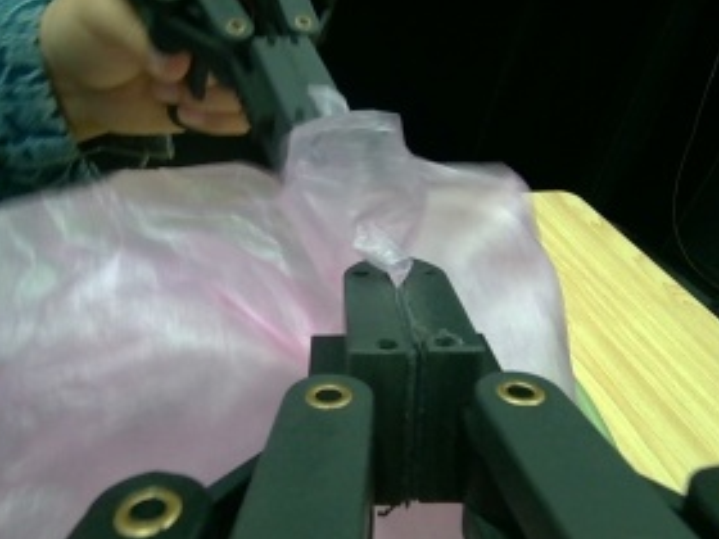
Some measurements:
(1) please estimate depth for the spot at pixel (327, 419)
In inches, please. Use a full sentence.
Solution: Relative to the camera, the spot at pixel (327, 419) sits at a depth of 2.7 inches.
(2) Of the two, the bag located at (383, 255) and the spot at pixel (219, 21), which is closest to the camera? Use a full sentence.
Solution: Out of the bag located at (383, 255) and the spot at pixel (219, 21), closest to the camera is the bag located at (383, 255).
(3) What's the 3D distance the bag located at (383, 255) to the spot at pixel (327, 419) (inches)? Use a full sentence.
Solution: Going straight from the bag located at (383, 255) to the spot at pixel (327, 419) covers 2.4 inches.
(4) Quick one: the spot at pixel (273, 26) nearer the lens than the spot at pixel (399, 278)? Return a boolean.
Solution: false
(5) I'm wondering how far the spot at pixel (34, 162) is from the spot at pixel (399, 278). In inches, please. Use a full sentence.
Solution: As the crow flies, the spot at pixel (399, 278) to the spot at pixel (34, 162) is 9.8 inches.
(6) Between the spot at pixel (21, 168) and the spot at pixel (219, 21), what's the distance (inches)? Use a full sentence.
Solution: The direct distance between the spot at pixel (21, 168) and the spot at pixel (219, 21) works out to 6.6 inches.
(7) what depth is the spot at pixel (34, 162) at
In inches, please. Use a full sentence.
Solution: From the lens, the spot at pixel (34, 162) is about 11.1 inches away.
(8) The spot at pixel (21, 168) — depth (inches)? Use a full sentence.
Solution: The range from the camera to the spot at pixel (21, 168) is 11.1 inches.
